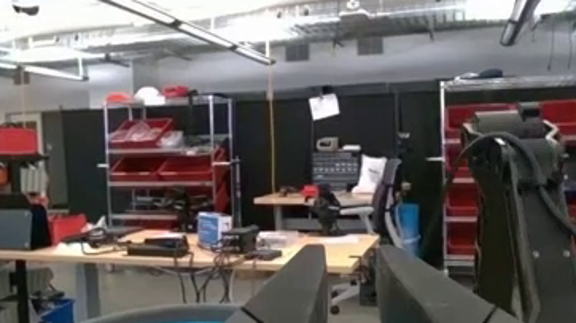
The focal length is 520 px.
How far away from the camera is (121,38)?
5016 millimetres

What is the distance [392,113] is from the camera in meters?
4.445

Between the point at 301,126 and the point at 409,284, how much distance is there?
4518mm

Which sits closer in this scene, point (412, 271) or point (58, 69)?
point (412, 271)

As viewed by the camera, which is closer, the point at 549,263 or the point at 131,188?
the point at 549,263

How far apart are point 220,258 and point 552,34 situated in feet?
13.462

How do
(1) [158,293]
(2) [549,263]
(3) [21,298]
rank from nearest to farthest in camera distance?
1. (2) [549,263]
2. (3) [21,298]
3. (1) [158,293]

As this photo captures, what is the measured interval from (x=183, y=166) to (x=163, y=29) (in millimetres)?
1360

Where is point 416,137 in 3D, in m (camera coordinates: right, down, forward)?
(1.090, -0.200, 4.350)

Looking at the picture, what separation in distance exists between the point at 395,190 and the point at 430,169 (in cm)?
59.5

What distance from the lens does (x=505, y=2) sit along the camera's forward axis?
4236 millimetres

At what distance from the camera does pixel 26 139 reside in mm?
2827

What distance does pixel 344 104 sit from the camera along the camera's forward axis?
14.975 ft

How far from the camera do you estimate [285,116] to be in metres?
4.627

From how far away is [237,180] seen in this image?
4.647m

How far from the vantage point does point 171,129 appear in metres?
4.717

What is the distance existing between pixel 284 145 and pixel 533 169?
13.738 feet

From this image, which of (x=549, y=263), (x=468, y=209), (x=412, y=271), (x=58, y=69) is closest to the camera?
(x=412, y=271)

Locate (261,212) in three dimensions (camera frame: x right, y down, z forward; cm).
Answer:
(-22.8, 45.3, 456.2)

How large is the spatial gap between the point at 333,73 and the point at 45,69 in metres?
2.819

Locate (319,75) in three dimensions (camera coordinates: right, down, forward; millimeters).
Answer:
(302, -818, 4967)

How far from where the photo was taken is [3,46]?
201.90 inches
